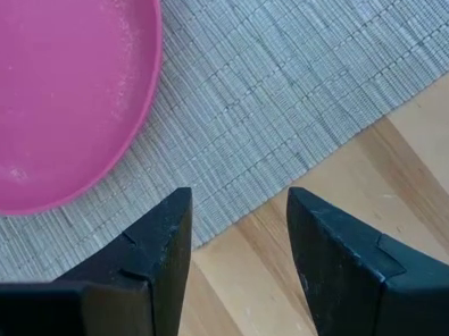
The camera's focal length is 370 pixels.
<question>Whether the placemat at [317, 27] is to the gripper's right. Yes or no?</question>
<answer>yes</answer>
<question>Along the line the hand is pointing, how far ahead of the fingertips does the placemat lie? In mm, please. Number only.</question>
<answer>107</answer>
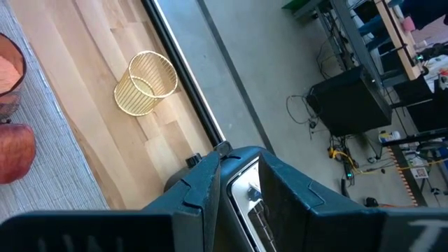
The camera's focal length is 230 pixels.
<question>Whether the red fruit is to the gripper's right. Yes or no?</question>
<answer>no</answer>
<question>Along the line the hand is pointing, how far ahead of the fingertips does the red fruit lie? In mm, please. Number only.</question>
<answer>152</answer>
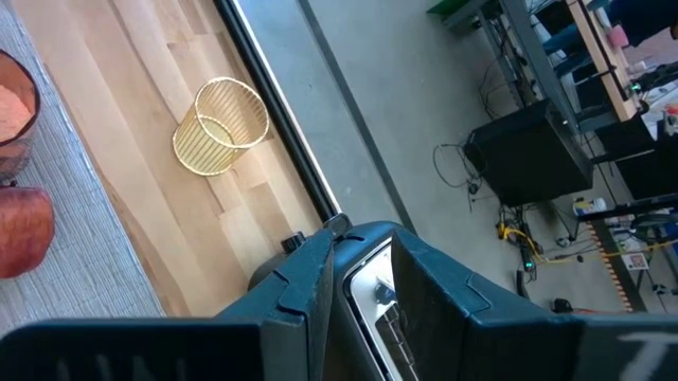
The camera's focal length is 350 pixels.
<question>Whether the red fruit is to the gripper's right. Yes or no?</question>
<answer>no</answer>
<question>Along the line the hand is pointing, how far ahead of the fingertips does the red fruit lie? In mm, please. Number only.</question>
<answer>154</answer>
